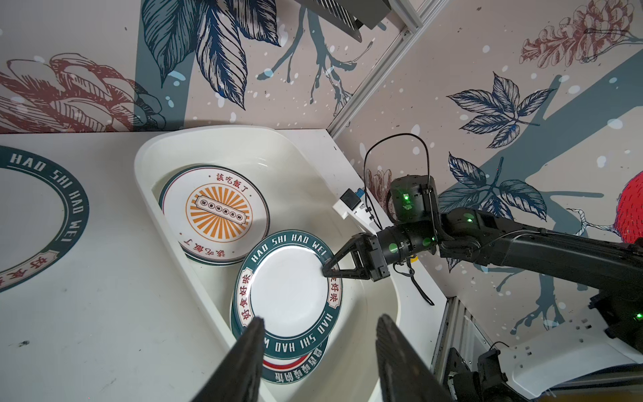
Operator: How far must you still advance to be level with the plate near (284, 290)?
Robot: The plate near (284, 290) is 8.0 inches ahead.
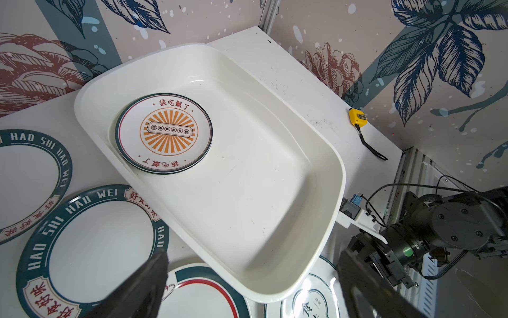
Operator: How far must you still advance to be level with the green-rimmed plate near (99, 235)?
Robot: The green-rimmed plate near (99, 235) is 5.3 inches ahead.
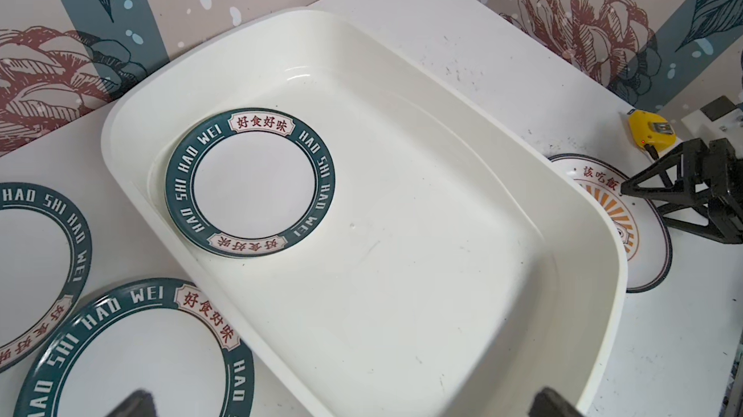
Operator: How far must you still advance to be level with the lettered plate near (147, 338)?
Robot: The lettered plate near (147, 338) is 7.4 inches ahead.
